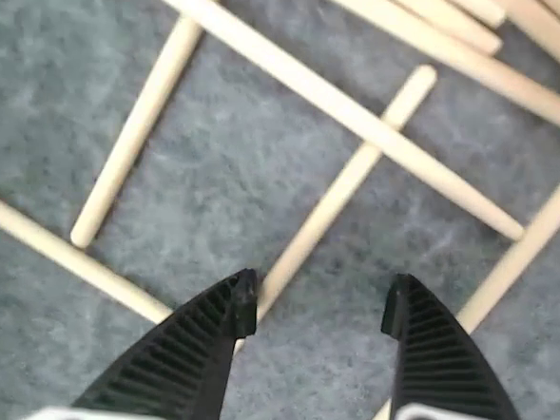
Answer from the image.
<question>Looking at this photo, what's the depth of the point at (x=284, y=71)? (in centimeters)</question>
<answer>9.8 centimeters</answer>
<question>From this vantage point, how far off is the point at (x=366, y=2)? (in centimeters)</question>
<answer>9.4 centimeters</answer>
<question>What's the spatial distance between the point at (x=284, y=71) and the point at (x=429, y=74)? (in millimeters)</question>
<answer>34 millimeters</answer>
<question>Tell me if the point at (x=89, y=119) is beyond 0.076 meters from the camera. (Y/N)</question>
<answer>Y</answer>
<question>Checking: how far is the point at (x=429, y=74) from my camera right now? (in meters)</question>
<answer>0.100 meters</answer>
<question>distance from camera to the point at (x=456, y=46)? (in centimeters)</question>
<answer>9.6 centimeters</answer>
